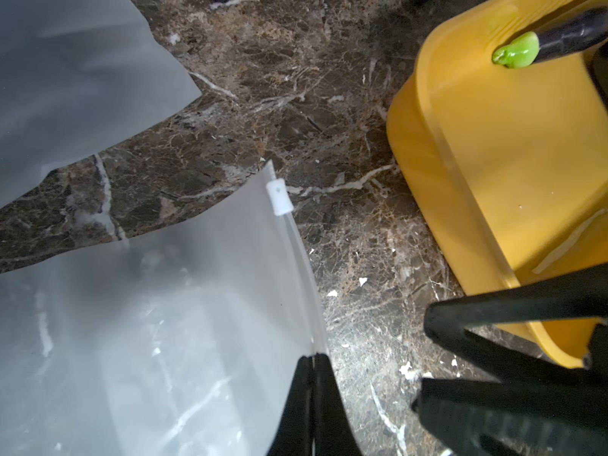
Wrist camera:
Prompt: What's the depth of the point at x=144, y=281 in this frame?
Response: About 0.184 meters.

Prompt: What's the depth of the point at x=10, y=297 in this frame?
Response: About 0.167 meters.

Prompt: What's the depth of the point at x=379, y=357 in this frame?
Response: About 0.215 meters.

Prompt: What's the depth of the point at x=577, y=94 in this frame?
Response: About 0.291 meters.

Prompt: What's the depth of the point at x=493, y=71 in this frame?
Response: About 0.266 meters.

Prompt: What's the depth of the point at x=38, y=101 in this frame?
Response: About 0.178 meters.

